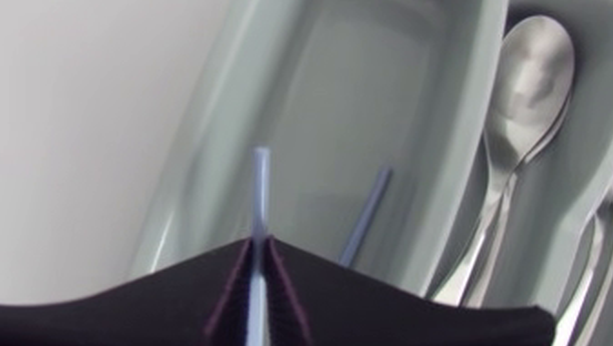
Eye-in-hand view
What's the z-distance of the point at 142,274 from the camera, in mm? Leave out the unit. 131
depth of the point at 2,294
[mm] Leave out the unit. 189
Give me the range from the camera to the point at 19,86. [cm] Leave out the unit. 20.4
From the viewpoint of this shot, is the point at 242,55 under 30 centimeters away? yes
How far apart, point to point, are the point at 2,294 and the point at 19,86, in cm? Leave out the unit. 12.8
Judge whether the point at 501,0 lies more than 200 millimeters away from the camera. no
